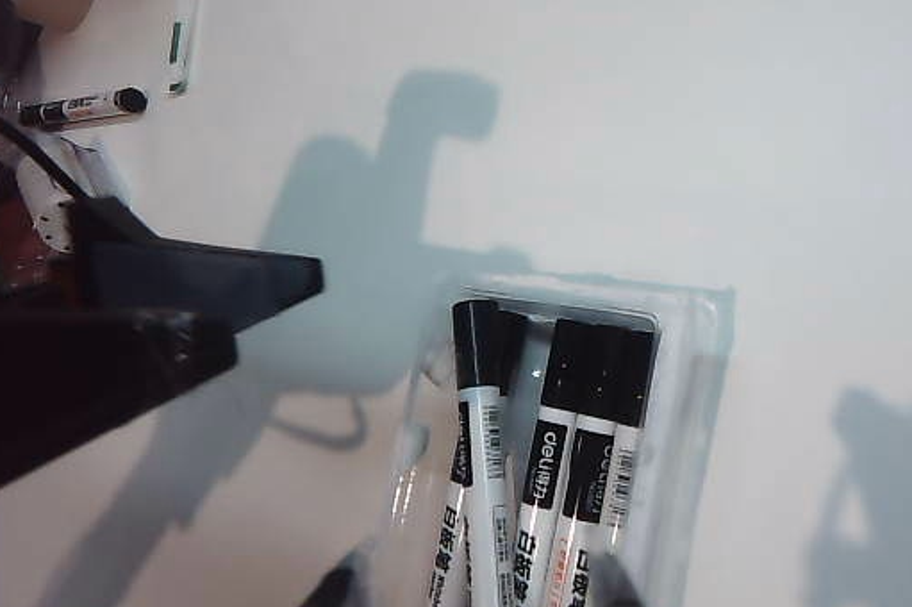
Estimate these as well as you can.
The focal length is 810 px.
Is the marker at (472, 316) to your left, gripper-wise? Yep.
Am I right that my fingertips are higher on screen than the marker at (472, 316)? Nope.
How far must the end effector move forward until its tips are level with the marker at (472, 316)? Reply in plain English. The forward offset of the marker at (472, 316) from the gripper's fingertips along the approach axis is 6.6 inches.
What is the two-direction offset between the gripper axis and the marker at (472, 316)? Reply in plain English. Aligning the claw with the marker at (472, 316) in the gripper's own frame takes 1.0 inches to the left and 3.4 inches down.
